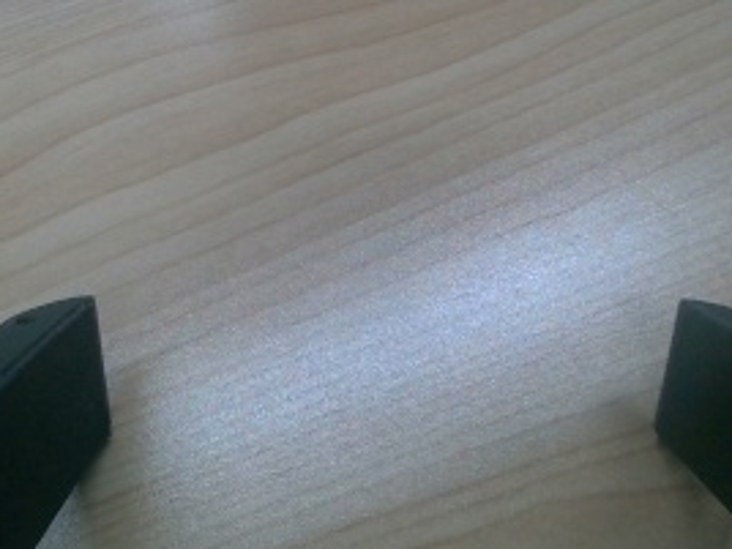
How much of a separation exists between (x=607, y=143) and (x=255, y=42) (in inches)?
3.29

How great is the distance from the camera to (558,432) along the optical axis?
0.102 metres

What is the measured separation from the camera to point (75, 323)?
0.250ft

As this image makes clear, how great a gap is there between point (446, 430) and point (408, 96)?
7.5cm

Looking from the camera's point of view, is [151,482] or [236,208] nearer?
[151,482]

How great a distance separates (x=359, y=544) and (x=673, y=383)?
53 millimetres

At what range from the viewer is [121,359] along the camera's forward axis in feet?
0.337

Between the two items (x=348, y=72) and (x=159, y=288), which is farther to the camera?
(x=348, y=72)

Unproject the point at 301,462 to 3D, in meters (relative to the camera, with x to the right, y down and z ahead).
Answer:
(-0.011, 0.031, 0.097)

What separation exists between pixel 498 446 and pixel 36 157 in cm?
10.9

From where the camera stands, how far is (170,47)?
0.138 meters

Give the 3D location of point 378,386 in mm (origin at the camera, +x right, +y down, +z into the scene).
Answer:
(2, 20, 104)

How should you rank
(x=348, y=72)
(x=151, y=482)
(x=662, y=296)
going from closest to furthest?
1. (x=151, y=482)
2. (x=662, y=296)
3. (x=348, y=72)

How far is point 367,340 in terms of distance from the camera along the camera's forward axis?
0.353 feet

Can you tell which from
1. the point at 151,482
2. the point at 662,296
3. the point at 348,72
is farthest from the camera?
the point at 348,72

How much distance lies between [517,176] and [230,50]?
7.2 cm

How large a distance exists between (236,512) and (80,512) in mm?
25

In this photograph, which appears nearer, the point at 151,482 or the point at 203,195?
the point at 151,482

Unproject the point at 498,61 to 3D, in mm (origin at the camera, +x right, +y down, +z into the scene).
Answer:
(31, -50, 141)

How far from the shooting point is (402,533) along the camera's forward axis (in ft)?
0.306

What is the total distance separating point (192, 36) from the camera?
14.0 cm

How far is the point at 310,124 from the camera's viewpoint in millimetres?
130

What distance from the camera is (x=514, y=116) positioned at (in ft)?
0.439
